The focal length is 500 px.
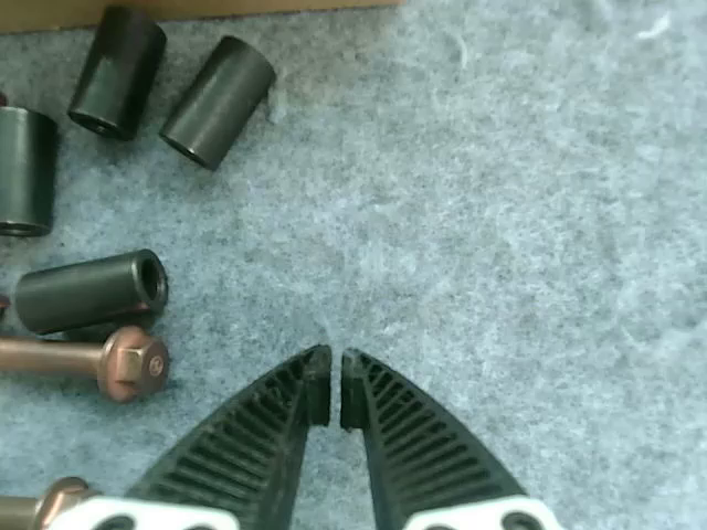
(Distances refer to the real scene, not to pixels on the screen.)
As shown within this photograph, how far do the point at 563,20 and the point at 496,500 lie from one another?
0.441 feet

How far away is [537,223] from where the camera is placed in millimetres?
139

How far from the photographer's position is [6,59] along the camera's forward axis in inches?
6.31

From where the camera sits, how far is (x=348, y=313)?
139 mm

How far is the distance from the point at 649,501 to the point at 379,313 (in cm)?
8.4

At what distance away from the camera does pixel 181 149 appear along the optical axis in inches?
5.45

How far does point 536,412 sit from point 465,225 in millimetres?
53

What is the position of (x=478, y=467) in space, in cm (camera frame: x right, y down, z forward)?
(1.9, 3.5, 8.6)

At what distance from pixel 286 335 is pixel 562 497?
0.084 metres

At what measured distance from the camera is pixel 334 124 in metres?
0.148

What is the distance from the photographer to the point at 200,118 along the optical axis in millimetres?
137

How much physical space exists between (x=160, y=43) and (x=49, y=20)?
0.135ft

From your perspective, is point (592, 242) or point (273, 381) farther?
point (592, 242)

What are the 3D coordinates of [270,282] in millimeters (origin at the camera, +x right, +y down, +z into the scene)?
(-27, 5, 142)

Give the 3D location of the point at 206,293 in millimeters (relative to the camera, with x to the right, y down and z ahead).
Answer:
(-46, 8, 143)

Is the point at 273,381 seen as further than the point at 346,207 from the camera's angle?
No

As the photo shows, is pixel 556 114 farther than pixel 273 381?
Yes

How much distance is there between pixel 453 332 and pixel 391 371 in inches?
1.12

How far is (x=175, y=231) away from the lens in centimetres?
14.6

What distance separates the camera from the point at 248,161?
148mm

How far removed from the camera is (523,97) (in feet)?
0.475
